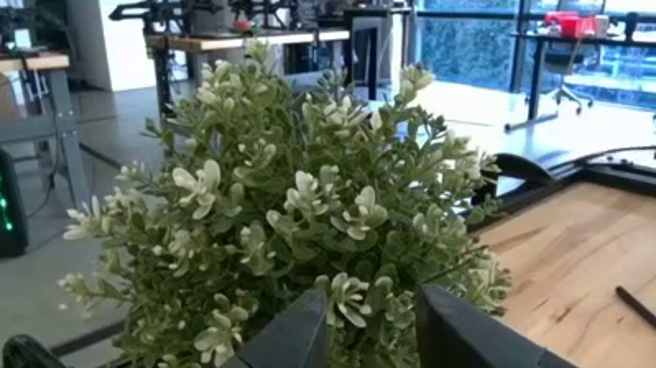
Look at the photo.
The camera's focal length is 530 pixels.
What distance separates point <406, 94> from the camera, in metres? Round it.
0.23
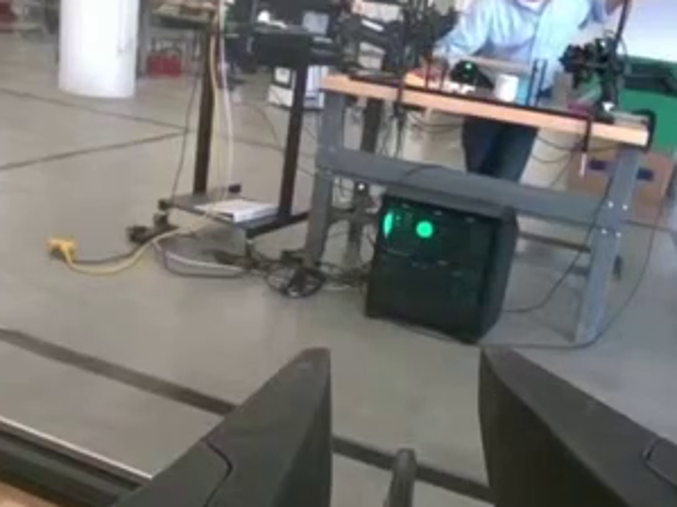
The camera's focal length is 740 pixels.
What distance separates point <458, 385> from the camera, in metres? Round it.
2.38
